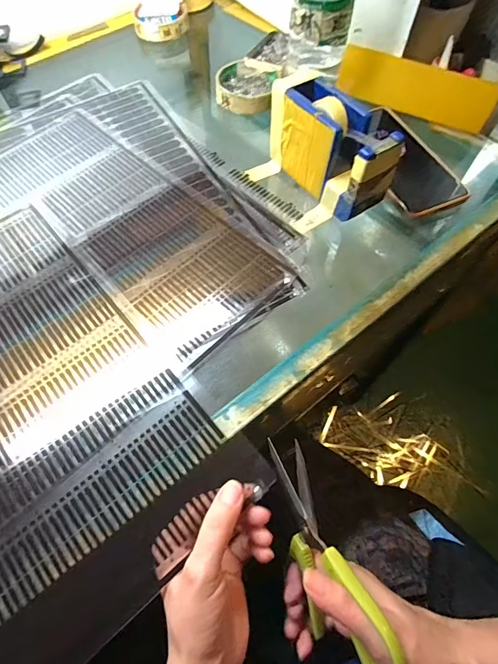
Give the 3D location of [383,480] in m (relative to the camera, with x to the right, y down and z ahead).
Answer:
(0.365, 0.406, 1.035)

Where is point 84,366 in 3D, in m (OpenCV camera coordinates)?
(-0.138, 0.029, 0.306)

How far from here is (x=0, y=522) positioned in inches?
9.93

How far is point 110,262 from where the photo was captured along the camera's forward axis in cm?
35.8

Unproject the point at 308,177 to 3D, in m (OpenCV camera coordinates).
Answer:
(0.061, -0.160, 0.393)

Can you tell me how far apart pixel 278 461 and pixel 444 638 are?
0.151 metres

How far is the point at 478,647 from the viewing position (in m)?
0.247

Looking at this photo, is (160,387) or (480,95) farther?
(480,95)

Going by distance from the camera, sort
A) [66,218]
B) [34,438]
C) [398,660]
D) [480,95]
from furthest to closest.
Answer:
1. [480,95]
2. [66,218]
3. [34,438]
4. [398,660]

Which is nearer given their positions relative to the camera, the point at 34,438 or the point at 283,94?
the point at 34,438

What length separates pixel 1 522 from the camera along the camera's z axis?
0.828ft

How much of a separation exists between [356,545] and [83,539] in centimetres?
30.6

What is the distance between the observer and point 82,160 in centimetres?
43.2

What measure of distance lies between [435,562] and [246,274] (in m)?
0.382

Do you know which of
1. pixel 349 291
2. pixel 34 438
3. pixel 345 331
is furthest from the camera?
pixel 349 291

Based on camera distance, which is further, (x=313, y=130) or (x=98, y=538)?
(x=313, y=130)

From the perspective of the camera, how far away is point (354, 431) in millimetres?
1080

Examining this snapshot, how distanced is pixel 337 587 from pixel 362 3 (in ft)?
2.002

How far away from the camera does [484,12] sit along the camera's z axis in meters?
0.481

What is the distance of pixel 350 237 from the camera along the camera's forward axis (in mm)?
645

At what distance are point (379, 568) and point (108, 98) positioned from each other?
65.6cm

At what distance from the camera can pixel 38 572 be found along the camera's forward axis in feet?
0.784

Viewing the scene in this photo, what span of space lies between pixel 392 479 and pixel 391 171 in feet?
3.002
